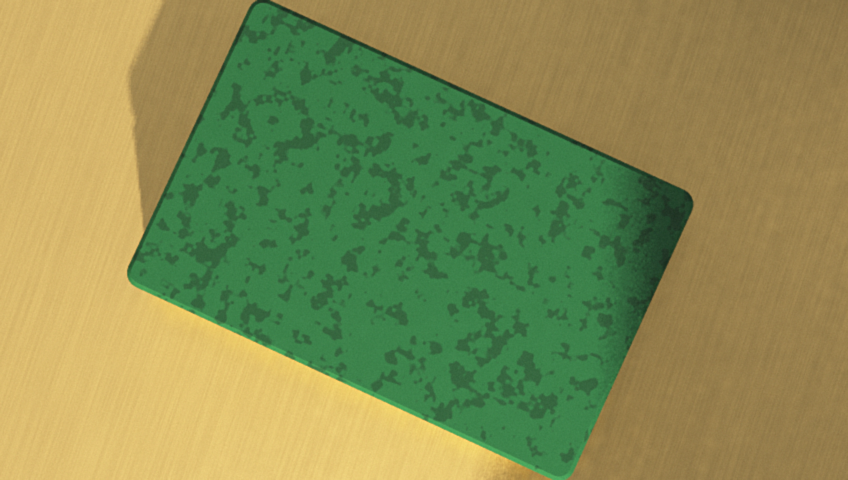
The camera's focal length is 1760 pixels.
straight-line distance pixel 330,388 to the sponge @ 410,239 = 47 millimeters
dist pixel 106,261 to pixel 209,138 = 47 millimeters
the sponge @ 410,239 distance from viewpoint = 368 millimeters
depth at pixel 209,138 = 369 millimeters
